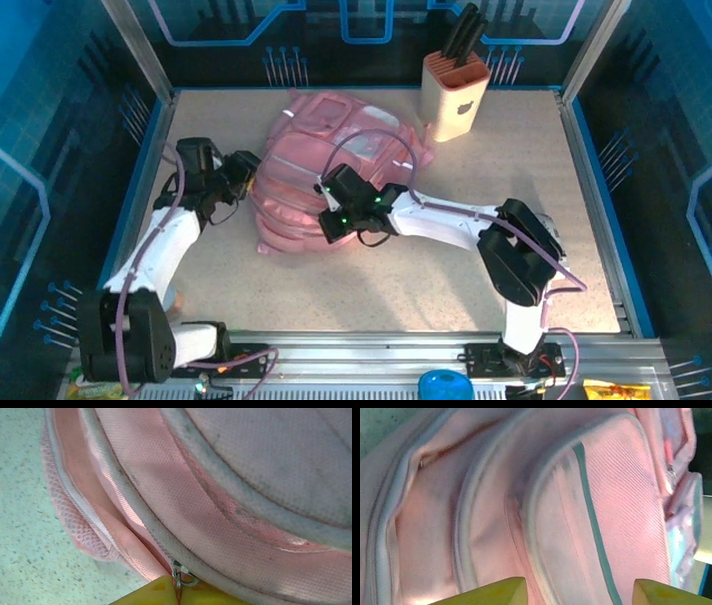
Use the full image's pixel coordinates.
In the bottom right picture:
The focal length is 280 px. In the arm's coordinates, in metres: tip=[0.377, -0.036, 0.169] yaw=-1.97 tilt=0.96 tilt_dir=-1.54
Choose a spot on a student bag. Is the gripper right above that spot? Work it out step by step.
Student bag: at (626, 506)
Spot straight below the gripper: (462, 547)
Offset right in the picture ≈ 0.121 m
Offset up in the picture ≈ 0.007 m
Picture right, in the arm's axes = (cos(yaw), sin(yaw)) = (cos(-1.97), sin(-1.97)) = (-0.389, -0.921)
Picture up, in the arm's axes = (-sin(yaw), cos(yaw)) = (0.921, -0.389)
Move = offset right × picture right + offset up × picture up = 0.121 × (-0.389, -0.921) + 0.007 × (0.921, -0.389) = (-0.041, -0.114) m
New position = tip + move = (0.377, -0.036) + (-0.041, -0.114) = (0.336, -0.150) m
Length of the move = √((-0.041)² + (-0.114)²) = 0.121 m
Lined up (within 0.02 m)? 0.121 ≥ 0.02, so no
